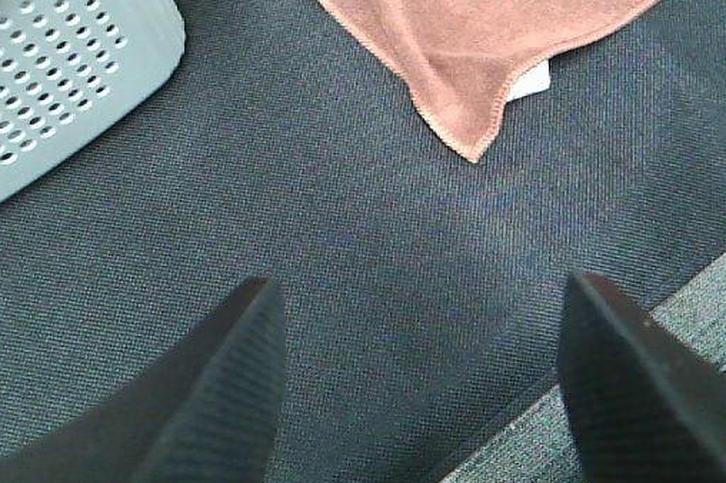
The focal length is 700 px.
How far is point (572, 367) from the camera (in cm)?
11.4
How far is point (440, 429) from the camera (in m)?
0.311
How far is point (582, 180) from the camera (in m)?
0.358
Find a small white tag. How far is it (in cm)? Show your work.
Location: (533, 82)
Opposite edges: (509, 93), (550, 72)
Apparent span = √((550 - 509)² + (93 - 72)²) = 46 px
True span ≈ 2.6 cm
Distance from the camera = focal length × true span / apparent span = 700 × 2.6 / 46 = 39.6 cm
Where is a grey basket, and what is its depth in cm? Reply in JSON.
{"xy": [73, 39], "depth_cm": 30.9}
